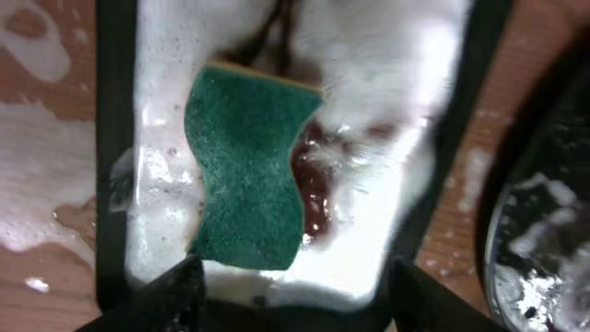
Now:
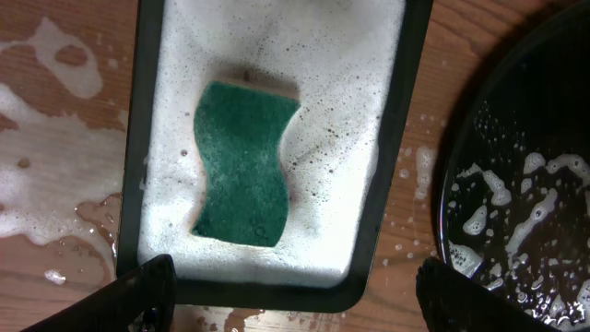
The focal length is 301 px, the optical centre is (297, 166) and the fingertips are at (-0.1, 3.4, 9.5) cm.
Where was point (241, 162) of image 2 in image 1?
[246, 174]
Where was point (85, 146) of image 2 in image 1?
[56, 141]
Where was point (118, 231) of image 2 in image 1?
[96, 245]
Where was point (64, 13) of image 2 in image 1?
out of view
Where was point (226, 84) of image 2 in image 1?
[224, 71]
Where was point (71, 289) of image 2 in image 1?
[58, 297]
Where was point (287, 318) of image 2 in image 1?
out of view
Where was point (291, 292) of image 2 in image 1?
[306, 314]
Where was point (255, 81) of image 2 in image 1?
[265, 65]
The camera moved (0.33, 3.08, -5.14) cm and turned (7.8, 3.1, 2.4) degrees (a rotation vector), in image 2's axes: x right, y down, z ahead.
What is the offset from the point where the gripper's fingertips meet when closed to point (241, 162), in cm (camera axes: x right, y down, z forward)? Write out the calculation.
Same point in image 1: (246, 174)
Lens distortion: small
With the camera's turn undone = (246, 174) rotated by (-7.8, -3.1, -2.4) degrees = (230, 218)
Parallax in y = 218 − 162 = 56 px
Pixels from centre = 218 − 166 = 52 px
Depth = (focal length × move down − pixels from centre × move ahead) / parallax = (301 × 3.08 − 52 × (-5.14)) / 56 = (927.08 − (-267.28)) / 56 = 1194.36 / 56 = 21.3 cm
Right of the camera = (x − centre x) × depth / focal length = (241 − 297) × 21.3 / 301 = -4.0 cm
Down from the camera = (y − centre y) × depth / focal length = (162 − 166) × 21.3 / 301 = -0.3 cm
Offset = (right, down, depth) − fingertips = (-4.0, -0.3, 21.3) − (-0.1, 3.4, 9.5) = (-3.9, -3.7, 11.8) cm
If I closed now, would that point be between the fingertips? no
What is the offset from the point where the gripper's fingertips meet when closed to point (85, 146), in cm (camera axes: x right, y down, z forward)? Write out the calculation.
Same point in image 1: (56, 141)
Lens distortion: small
With the camera's turn undone = (56, 141) rotated by (-7.8, -3.1, -2.4) degrees = (28, 193)
Parallax in x = 28 − 85 = -57 px
Pixels from centre = 28 − 297 = -269 px
Depth = (focal length × move right − pixels from centre × move ahead) / parallax = (301 × 0.33 − (-269) × (-5.14)) / (-57) = (99.33 − 1382.66) / (-57) = -1283.33 / (-57) = 22.5 cm
Right of the camera ≈ -16.1 cm
Down from the camera ≈ -1.5 cm
Offset = (right, down, depth) − fingertips = (-16.1, -1.5, 22.5) − (-0.1, 3.4, 9.5) = (-16.0, -4.9, 13.0) cm
If I closed now, would that point be between the fingertips? no
